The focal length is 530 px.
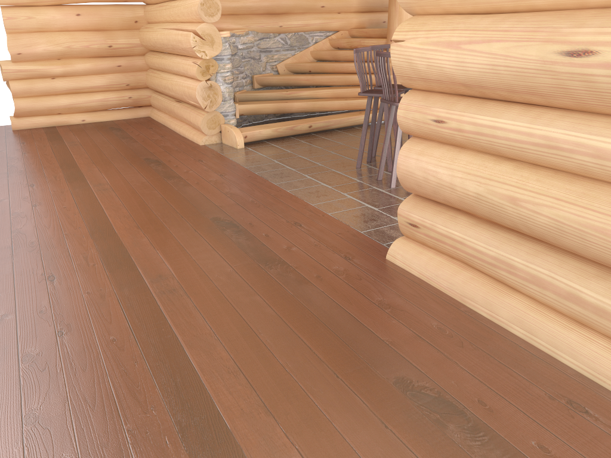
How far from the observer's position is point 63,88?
30.3 ft

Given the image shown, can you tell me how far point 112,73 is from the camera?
956cm

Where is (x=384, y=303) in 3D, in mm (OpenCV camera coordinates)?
(482, 453, 3226)

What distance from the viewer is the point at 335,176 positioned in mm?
5867

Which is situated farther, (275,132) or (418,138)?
(275,132)

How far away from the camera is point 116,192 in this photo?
18.2 feet

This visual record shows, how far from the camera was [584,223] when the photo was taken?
2.42m

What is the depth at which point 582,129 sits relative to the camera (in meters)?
2.41

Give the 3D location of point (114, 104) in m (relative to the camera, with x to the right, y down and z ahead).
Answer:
(-3.49, -2.28, 9.70)

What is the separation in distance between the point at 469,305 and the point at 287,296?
1.11 m

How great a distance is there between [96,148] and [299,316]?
5562 mm

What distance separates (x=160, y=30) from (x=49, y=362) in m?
6.65

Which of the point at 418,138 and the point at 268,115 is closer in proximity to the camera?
the point at 418,138

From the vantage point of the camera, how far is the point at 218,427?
7.46 feet

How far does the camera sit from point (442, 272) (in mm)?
3376

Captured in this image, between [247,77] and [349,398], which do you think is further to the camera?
[247,77]

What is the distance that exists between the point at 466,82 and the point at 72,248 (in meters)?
3.13

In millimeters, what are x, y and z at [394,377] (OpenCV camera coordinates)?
(431, 719, 2555)

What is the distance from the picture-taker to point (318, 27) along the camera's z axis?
9132 mm

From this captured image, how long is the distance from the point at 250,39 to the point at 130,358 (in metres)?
7.00

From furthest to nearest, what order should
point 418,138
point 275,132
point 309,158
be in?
point 275,132 > point 309,158 > point 418,138

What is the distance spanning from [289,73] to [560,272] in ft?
24.1

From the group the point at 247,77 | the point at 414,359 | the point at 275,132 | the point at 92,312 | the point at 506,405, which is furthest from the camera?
the point at 247,77
